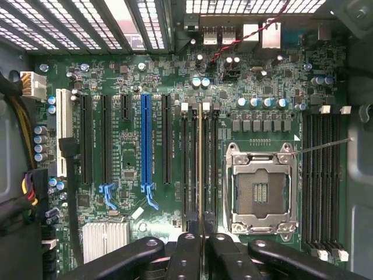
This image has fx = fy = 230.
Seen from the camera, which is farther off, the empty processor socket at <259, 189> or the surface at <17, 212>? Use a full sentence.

Comparing how far the empty processor socket at <259, 189> and the surface at <17, 212> are from the camera, the farther is the empty processor socket at <259, 189>.

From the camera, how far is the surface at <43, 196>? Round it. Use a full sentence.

Seen from the camera, the surface at <43, 196> lies at a depth of 0.22 m.

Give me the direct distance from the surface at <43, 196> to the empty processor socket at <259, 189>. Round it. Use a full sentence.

Measured in 3D, the distance from the surface at <43, 196> to the empty processor socket at <259, 189> is 0.22 m.

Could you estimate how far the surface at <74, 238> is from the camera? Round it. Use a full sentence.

The picture puts the surface at <74, 238> at a depth of 0.23 m.

